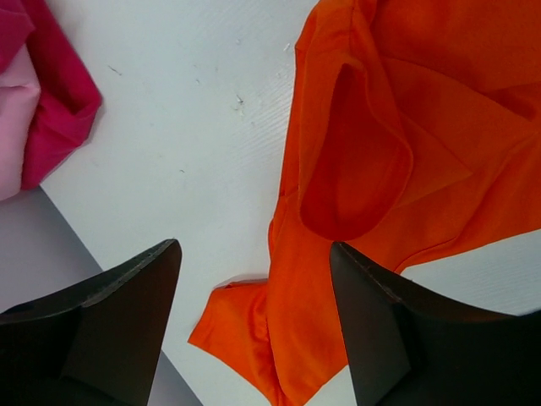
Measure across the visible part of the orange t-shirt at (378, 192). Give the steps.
Real size ≈ 18.2 cm
Edges: (284, 158), (503, 238)
Apparent size = √((503 - 284)² + (238 - 158)²) = 233 px
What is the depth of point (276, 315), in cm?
30.9
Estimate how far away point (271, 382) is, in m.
0.36
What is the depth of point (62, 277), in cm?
41.4
